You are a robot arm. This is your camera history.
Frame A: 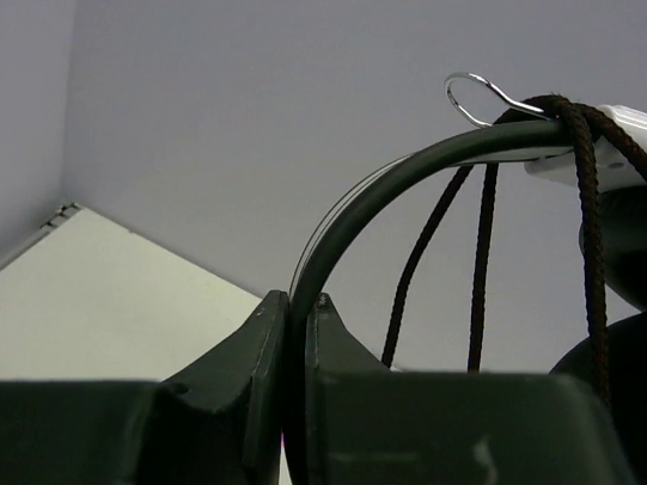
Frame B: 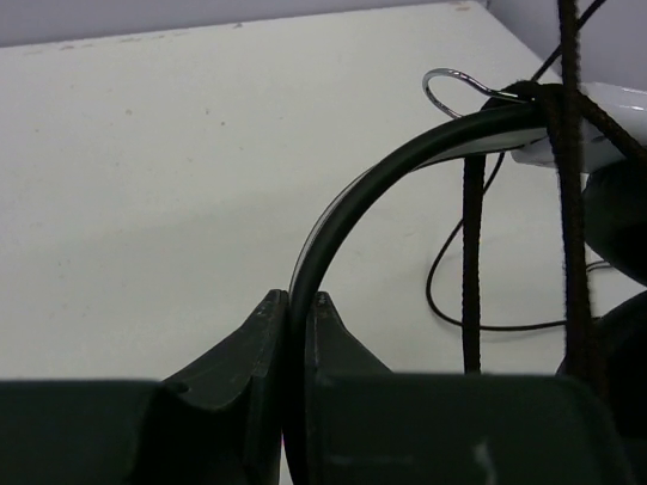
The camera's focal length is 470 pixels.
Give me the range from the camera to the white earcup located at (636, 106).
137 mm
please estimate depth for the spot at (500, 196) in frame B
553 mm
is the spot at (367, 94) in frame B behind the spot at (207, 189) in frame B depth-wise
yep
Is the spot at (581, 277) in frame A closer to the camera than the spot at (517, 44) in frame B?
yep
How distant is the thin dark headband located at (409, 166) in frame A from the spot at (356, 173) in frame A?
511 mm
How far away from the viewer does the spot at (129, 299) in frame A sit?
696 mm
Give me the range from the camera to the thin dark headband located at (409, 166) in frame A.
122 mm
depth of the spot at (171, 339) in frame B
383 mm
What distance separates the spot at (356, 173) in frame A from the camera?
628 mm
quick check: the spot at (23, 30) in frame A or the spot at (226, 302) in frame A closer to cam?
the spot at (23, 30) in frame A
